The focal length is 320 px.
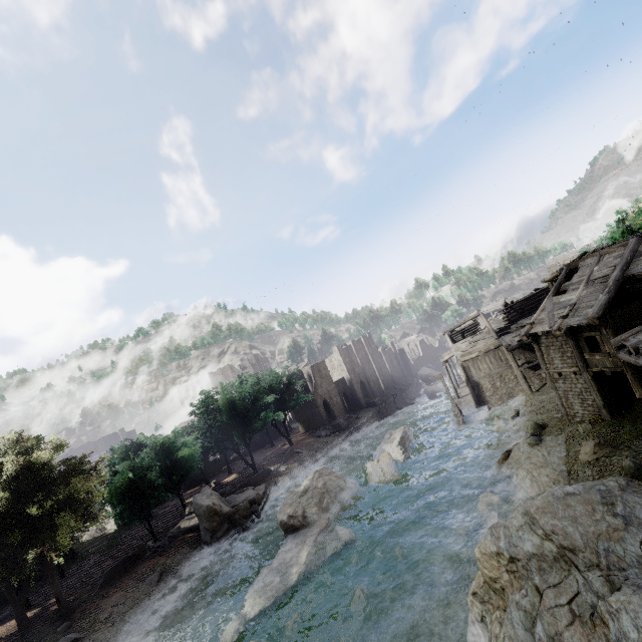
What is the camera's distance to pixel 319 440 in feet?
154

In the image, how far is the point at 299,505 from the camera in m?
24.0

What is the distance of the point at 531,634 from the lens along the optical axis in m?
8.31

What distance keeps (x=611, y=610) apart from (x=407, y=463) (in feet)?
81.3

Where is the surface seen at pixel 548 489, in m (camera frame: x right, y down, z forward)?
(11.26, 8.33, 15.91)

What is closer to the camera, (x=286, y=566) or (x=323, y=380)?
(x=286, y=566)

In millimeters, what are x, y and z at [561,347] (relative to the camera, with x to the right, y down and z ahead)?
(14852, 1643, 19844)

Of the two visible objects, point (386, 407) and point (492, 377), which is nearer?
point (492, 377)

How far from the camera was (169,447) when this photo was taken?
32594 mm

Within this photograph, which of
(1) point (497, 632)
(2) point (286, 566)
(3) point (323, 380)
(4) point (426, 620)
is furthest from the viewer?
(3) point (323, 380)

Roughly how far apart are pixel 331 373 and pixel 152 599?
44674 mm

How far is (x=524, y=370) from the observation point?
34.1m

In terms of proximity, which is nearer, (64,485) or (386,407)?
(64,485)

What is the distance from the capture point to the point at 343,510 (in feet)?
81.3

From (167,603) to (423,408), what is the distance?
38558 millimetres

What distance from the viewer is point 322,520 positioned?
22.4 metres

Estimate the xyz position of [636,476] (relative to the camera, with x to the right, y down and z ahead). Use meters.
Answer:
(12.19, 6.02, 12.40)

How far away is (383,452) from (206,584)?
19.0 meters

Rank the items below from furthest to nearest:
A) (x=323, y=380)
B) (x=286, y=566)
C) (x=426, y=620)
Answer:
(x=323, y=380)
(x=286, y=566)
(x=426, y=620)

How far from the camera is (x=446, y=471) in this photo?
82.8 feet

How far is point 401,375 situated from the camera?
74062 millimetres

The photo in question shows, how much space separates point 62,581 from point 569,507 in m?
38.8

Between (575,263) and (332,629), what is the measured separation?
25.9 metres
